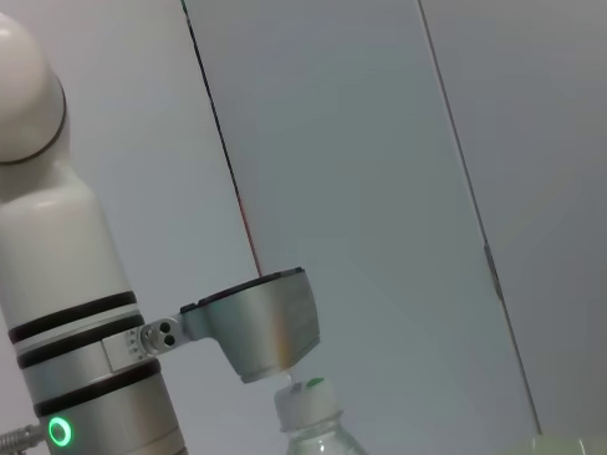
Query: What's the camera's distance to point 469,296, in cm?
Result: 64.6cm.
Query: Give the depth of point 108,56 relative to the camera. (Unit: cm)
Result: 89.3cm.
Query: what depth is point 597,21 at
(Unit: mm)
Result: 489mm.
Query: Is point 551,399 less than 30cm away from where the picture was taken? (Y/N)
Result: N.
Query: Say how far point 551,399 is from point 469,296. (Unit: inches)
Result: 4.3in.
